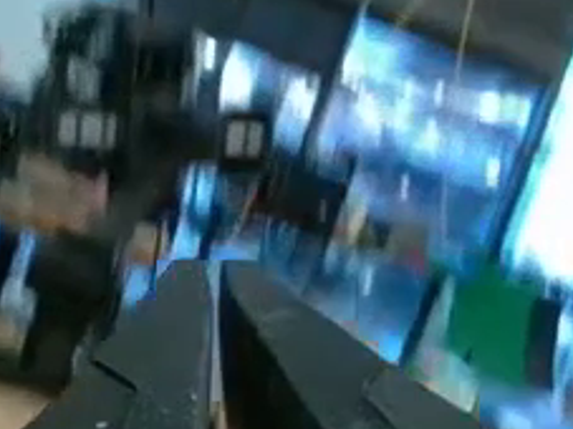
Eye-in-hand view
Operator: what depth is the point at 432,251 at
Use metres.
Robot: It's roughly 4.504 m from the lens.
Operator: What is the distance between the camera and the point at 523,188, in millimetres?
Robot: 4527 mm or so.
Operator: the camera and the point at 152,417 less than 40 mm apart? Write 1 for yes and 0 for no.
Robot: 0
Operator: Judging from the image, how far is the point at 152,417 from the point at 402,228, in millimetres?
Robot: Around 4427 mm, point to point.
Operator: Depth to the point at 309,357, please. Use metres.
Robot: Maybe 0.080 m.
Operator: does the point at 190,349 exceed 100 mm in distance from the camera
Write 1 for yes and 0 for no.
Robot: 0
